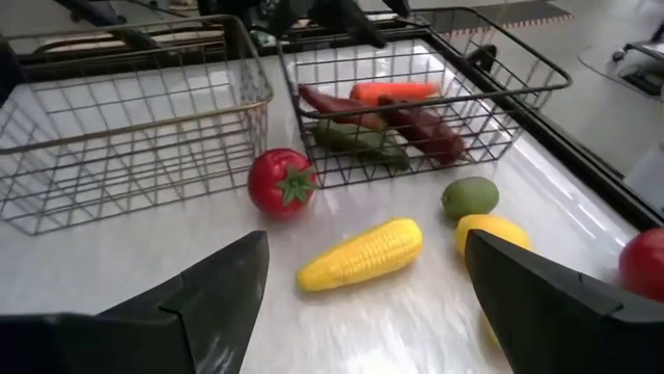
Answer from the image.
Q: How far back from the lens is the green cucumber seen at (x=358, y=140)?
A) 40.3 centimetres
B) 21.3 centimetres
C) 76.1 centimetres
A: A
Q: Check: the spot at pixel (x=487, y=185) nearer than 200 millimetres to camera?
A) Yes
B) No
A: B
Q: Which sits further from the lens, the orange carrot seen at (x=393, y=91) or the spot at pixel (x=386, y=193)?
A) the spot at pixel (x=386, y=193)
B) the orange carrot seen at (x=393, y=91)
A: B
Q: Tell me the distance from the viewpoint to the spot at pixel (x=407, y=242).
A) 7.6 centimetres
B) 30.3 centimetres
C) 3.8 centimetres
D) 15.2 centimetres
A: B
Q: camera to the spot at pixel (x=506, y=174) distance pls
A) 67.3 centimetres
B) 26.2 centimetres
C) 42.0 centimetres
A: C
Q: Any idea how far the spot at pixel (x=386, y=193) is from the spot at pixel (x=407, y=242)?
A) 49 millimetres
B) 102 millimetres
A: B
